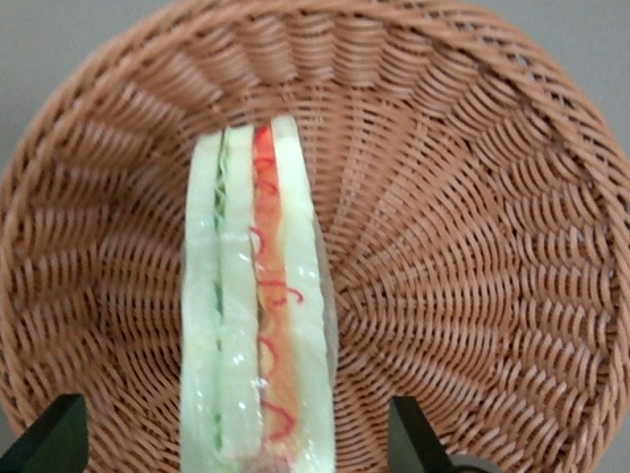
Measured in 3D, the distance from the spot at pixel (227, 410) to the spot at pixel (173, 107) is 14.1 centimeters.
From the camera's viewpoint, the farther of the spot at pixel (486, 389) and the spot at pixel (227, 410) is the spot at pixel (486, 389).
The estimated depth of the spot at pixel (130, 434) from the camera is 26.4 centimeters.
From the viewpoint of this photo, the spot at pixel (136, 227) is 25.3 centimeters away.
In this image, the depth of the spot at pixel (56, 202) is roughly 22.0 centimeters.
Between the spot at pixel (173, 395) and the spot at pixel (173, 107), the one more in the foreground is the spot at pixel (173, 107).
